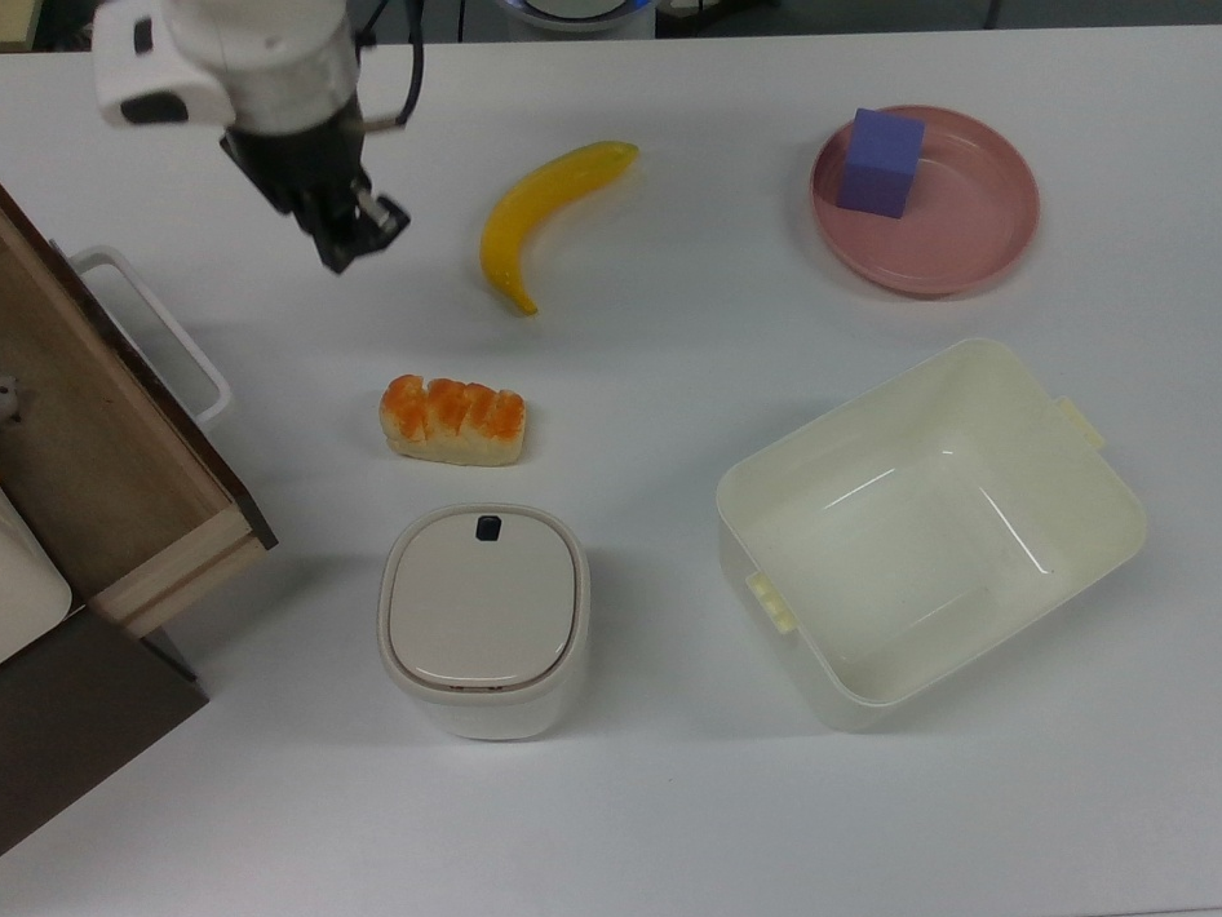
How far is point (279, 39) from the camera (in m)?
0.537
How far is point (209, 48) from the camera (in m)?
0.537
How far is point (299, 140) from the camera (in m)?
0.607
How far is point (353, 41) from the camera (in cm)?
58.4
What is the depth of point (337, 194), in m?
0.666
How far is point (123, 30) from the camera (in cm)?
57.3
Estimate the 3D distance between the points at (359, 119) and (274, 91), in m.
0.083
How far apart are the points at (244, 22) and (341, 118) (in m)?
0.101
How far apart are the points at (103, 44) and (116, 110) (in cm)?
3.4
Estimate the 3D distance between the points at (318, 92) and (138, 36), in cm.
9.0
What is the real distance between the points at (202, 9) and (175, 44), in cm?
4.8
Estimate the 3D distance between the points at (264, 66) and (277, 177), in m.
0.094
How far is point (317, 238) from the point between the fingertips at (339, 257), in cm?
3.5
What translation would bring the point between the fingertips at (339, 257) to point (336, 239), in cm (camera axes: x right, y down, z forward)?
1.1, -0.3, -4.5
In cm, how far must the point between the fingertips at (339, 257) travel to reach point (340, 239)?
4.9
